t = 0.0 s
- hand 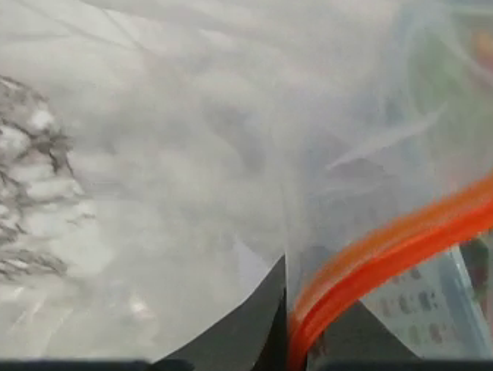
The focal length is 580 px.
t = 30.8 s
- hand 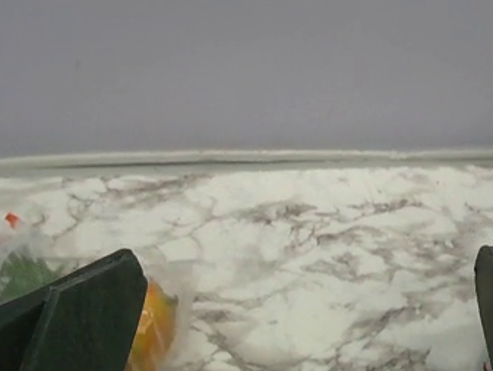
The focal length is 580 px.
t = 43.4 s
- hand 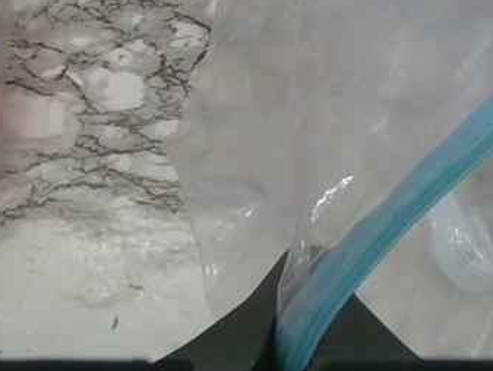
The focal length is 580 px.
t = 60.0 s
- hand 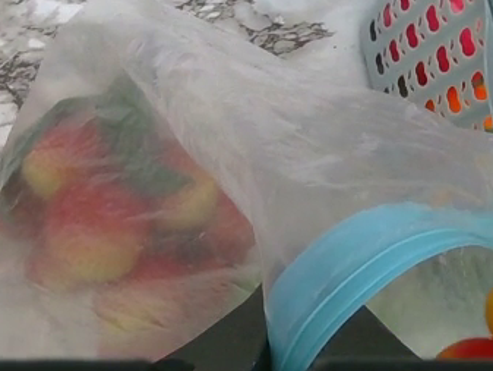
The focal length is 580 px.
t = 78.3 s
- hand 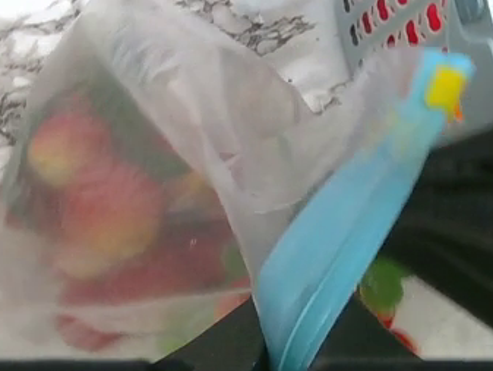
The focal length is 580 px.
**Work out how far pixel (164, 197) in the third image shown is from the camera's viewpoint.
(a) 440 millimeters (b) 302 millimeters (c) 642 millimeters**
b

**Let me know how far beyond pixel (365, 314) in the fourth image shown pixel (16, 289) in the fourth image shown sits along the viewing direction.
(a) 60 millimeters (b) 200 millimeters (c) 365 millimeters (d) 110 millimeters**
b

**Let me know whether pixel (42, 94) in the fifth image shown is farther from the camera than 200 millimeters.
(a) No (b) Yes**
b

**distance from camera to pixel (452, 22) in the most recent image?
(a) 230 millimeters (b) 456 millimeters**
a

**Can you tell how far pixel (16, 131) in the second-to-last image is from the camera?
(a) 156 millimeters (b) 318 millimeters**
b

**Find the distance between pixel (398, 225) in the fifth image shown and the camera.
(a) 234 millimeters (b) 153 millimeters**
b

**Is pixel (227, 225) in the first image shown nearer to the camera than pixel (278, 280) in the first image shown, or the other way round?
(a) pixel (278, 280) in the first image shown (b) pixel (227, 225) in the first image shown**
a

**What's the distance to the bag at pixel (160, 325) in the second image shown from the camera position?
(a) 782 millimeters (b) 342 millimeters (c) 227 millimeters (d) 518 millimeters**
d

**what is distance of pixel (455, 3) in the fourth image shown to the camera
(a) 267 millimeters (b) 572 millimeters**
a

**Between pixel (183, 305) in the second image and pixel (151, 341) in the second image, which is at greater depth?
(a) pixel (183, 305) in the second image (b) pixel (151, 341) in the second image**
a

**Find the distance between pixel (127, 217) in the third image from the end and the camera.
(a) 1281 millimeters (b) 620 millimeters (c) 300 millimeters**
c

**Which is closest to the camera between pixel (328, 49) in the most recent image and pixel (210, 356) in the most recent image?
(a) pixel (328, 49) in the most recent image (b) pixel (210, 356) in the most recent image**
b

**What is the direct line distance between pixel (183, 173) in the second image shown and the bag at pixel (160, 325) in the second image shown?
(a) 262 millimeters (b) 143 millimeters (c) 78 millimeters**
a

